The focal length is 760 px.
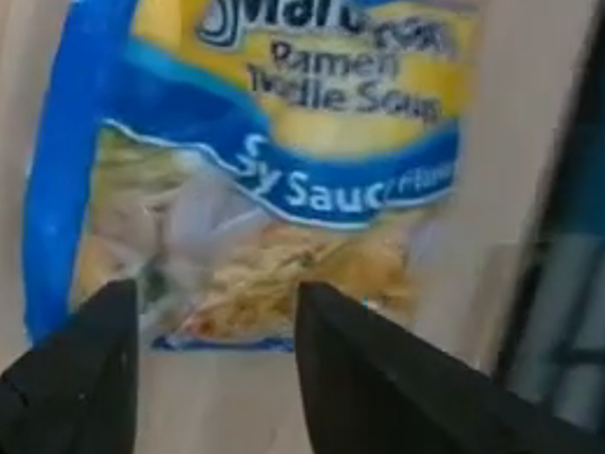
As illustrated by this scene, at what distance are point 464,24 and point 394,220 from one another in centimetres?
6.9

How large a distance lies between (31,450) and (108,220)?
0.12 meters

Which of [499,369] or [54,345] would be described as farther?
[499,369]

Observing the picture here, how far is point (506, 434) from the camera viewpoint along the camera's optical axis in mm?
69

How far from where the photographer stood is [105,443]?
7.4 cm

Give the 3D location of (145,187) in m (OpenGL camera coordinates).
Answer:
(-0.037, 0.009, -0.172)

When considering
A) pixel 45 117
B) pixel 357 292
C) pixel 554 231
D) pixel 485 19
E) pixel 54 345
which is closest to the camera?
pixel 54 345

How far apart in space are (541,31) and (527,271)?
4.09 inches

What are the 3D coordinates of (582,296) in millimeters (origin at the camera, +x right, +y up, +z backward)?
(116, -29, -350)

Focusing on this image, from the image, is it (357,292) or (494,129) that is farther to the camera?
(494,129)

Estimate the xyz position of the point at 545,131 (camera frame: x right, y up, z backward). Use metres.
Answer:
(0.098, 0.040, -0.337)

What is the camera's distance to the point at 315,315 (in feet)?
0.32

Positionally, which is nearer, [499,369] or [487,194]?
[487,194]

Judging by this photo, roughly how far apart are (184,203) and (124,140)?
0.069 ft

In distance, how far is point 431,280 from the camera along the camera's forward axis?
313 mm

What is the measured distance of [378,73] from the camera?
216mm

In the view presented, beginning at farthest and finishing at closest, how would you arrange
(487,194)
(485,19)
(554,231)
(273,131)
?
1. (554,231)
2. (487,194)
3. (485,19)
4. (273,131)

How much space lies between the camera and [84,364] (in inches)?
2.95

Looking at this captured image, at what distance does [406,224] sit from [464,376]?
0.15 m

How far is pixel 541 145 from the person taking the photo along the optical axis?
33.8 centimetres

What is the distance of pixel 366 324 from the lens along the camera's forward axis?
0.09m

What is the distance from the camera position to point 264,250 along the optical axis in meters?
0.19

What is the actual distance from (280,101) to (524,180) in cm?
17.3
